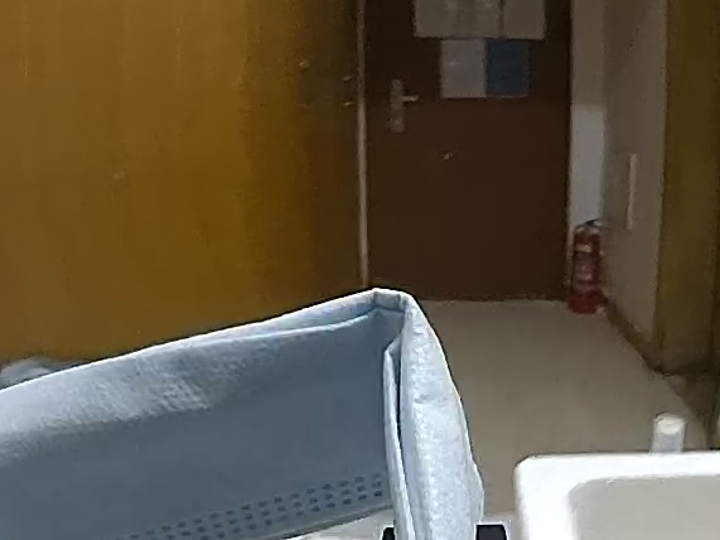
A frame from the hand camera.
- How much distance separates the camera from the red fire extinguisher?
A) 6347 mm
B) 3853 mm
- B) 3853 mm
